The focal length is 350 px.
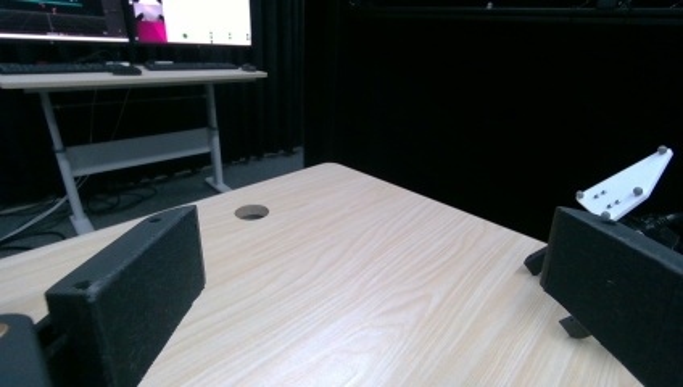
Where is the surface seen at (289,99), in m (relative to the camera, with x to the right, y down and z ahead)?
(-0.408, -0.733, 2.720)

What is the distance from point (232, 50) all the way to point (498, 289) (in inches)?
90.20

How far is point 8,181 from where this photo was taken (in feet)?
5.853

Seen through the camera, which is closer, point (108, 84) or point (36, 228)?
point (108, 84)

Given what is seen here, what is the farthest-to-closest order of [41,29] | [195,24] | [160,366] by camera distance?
[195,24] → [41,29] → [160,366]

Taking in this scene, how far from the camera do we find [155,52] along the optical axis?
1.899 meters

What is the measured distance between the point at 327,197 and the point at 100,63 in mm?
1591

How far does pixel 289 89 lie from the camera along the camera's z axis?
8.839 feet

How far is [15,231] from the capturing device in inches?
65.64

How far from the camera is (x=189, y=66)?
5.861ft

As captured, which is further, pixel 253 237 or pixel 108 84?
pixel 108 84

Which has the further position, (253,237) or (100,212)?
(100,212)

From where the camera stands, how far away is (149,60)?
1895mm

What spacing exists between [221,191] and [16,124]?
40.22 inches

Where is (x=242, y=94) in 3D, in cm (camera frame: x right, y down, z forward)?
(-69.3, -69.3, 244.2)

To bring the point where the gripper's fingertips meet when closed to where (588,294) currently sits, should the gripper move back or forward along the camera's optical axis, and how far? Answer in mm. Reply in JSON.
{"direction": "back", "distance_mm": 36}

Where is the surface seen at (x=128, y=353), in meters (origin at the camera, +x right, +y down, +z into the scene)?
(-0.037, 0.028, 0.061)

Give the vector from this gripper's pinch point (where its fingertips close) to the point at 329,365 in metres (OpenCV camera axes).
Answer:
(-0.020, 0.134, 0.175)

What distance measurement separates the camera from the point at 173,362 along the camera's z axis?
0.283 m

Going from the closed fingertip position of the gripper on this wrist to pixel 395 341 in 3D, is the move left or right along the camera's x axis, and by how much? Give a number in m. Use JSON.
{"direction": "right", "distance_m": 0.039}

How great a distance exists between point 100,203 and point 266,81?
1.326m

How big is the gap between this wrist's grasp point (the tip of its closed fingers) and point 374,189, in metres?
0.505

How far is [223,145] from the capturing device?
8.175 feet

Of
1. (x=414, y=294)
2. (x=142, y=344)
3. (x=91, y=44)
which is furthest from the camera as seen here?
(x=91, y=44)

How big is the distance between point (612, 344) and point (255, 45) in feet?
8.558

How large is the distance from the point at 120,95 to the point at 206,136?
1.596ft

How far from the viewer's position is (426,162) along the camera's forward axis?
1.536 m
